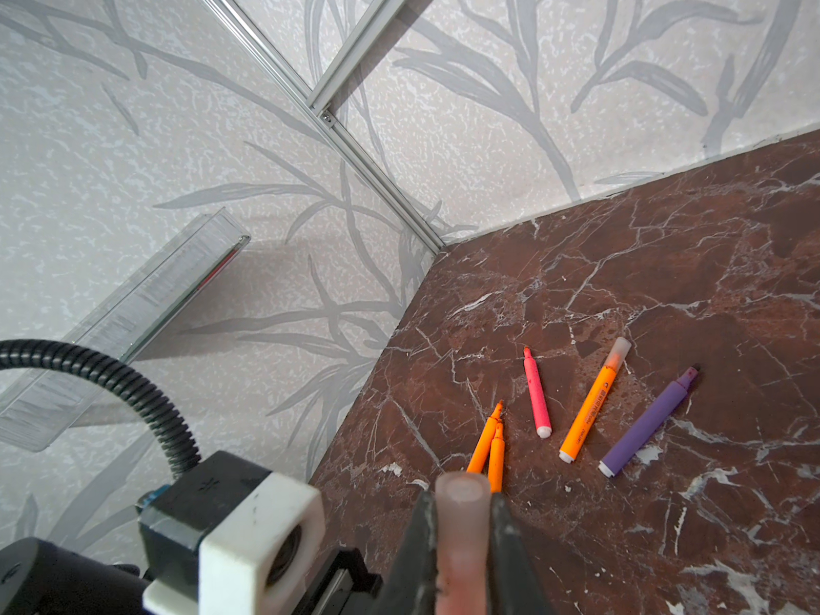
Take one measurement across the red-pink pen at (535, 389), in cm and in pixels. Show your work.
Real size ≈ 11.5 cm
Edge pixels: (527, 347), (546, 438)
Size in pixels = √((546 − 527)² + (438 − 347)²) = 93 px
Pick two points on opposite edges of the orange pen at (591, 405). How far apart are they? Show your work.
Real size ≈ 13.4 cm
Edge pixels: (564, 461), (624, 338)
Size in pixels = √((624 − 564)² + (461 − 338)²) = 137 px
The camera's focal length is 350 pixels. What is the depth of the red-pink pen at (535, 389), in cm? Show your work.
Distance from the camera = focal length × real size / size in pixels = 350 × 11.5 / 93 = 43.3 cm
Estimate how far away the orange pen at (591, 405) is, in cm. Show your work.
Distance from the camera = focal length × real size / size in pixels = 350 × 13.4 / 137 = 34.2 cm
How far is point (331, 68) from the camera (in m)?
0.604
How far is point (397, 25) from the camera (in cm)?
53.1
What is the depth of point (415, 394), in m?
0.572
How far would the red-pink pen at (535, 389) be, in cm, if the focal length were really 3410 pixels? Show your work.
Distance from the camera = focal length × real size / size in pixels = 3410 × 11.5 / 93 = 421.7 cm
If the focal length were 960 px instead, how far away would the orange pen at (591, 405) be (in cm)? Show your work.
Distance from the camera = focal length × real size / size in pixels = 960 × 13.4 / 137 = 93.9 cm
